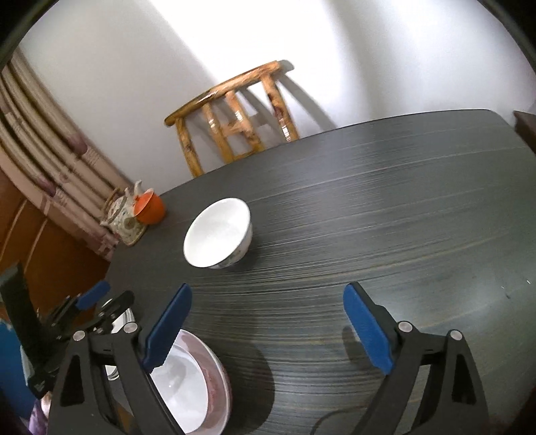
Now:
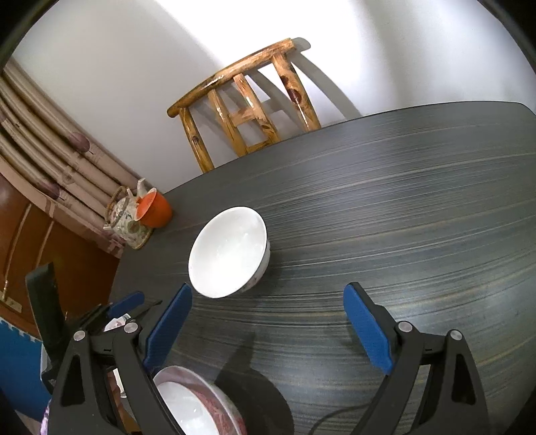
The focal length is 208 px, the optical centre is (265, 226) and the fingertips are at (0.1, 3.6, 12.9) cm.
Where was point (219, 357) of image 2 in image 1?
[205, 327]
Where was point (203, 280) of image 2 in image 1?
[194, 258]
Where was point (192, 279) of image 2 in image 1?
[185, 256]
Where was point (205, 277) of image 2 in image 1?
[196, 255]
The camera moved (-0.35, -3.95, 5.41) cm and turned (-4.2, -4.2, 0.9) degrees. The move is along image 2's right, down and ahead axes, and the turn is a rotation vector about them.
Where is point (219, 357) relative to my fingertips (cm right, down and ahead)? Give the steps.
Match in image 1: (205, 327)
Lens distortion: too large to triangulate
Depth by eye ≈ 21.4 cm
Right of the camera ≈ -5.7 cm
Down from the camera ≈ 16.1 cm
From the fingertips = (right, down, depth) - fingertips = (-5.7, 16.1, 21.4) - (0.1, 3.6, 12.9) = (-5.8, 12.5, 8.5) cm
Between the fingers? no
